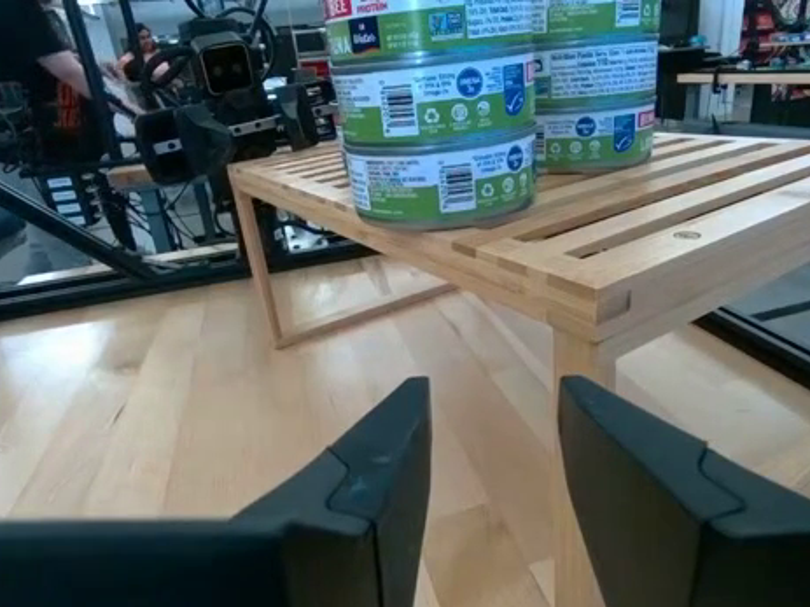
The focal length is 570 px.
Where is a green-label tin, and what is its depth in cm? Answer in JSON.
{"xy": [384, 28], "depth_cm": 22.2}
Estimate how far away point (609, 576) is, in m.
0.082
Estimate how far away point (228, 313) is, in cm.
65.1
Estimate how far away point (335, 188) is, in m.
0.351
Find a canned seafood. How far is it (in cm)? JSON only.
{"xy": [438, 186], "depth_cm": 24.2}
